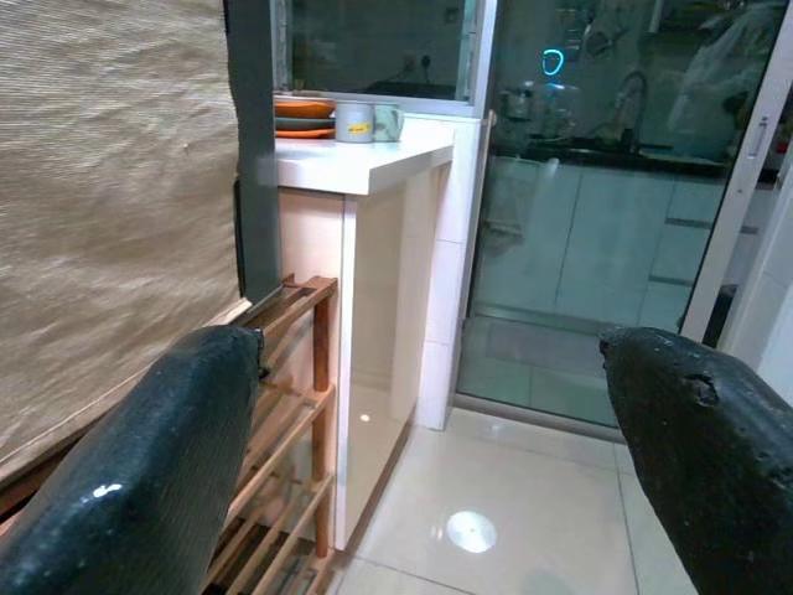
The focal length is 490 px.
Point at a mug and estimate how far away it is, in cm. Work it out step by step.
Location: (353, 114)
Opposite edges: (336, 122), (373, 122)
Size in the image = 373 − 336 = 37 px
Physical size ≈ 7.3 cm
Distance = focal length × physical size ÷ size in the image = 490 × 7.3 ÷ 37 = 96.7 cm
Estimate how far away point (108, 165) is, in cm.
32.8
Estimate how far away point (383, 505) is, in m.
1.062
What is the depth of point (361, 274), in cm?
74.2
